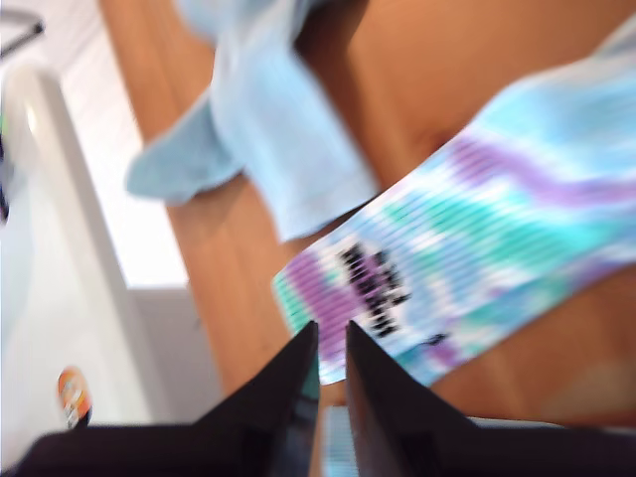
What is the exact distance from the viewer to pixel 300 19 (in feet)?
0.78

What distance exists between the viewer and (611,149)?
156mm

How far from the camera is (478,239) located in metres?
0.21

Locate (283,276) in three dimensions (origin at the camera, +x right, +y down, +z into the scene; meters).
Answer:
(-0.023, 0.020, 0.252)

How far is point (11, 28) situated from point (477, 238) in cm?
193.5

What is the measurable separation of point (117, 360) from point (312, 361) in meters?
0.28

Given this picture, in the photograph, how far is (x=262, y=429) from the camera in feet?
0.23

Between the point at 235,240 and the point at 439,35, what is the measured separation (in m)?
0.17

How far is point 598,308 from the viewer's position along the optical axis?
204 mm

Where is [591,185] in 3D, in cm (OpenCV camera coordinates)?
(9.9, -2.1, 16.8)

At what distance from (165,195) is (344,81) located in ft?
0.46

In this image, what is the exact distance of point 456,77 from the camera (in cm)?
23.0

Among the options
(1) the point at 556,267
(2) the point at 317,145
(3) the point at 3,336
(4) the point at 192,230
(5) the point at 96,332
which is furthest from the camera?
(3) the point at 3,336

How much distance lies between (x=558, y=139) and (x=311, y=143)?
0.12 m

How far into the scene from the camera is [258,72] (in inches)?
9.25

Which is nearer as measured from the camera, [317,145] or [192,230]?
[317,145]

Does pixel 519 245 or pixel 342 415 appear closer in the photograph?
pixel 519 245

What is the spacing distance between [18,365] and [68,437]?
1.325 ft

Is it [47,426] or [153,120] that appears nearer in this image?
[153,120]

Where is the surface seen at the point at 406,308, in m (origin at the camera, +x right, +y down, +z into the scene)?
(0.041, 0.034, 0.226)

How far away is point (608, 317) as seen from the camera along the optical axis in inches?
7.96

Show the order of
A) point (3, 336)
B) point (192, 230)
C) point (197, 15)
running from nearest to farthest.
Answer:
point (197, 15) < point (192, 230) < point (3, 336)

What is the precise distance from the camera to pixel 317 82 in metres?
0.27
